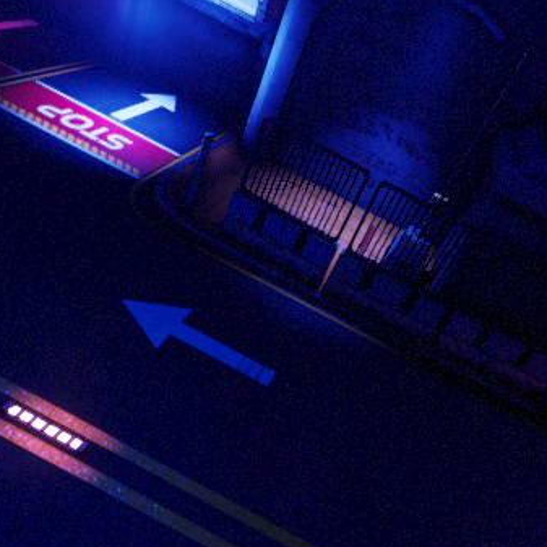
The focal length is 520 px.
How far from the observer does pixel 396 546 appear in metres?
7.62

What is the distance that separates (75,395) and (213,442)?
204 cm

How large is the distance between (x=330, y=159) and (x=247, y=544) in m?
9.96

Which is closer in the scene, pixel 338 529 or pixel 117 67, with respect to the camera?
pixel 338 529

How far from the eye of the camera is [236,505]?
24.5ft

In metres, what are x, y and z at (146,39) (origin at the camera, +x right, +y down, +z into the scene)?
(-4.01, -7.68, 17.20)

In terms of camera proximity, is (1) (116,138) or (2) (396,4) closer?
(2) (396,4)

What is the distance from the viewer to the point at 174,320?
31.5 ft

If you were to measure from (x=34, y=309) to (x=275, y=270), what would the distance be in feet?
14.6

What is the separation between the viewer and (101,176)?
40.0 feet

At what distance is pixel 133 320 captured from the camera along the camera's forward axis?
9.34 meters

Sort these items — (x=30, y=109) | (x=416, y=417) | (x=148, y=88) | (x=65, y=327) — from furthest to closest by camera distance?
(x=148, y=88)
(x=30, y=109)
(x=416, y=417)
(x=65, y=327)

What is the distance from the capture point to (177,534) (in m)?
6.99

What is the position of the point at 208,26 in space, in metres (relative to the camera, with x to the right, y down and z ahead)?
(-1.96, -7.82, 16.29)

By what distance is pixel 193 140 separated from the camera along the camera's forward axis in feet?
48.7

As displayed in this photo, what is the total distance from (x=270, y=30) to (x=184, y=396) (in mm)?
11157

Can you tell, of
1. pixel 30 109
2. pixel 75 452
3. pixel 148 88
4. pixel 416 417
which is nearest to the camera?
pixel 75 452

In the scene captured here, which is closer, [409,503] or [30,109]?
[409,503]

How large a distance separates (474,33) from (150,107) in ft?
30.4

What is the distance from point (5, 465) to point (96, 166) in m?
7.17

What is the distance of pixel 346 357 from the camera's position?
1018 centimetres

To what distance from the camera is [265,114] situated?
1401 cm

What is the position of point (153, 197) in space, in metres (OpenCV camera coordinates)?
(-2.58, -1.76, 12.05)
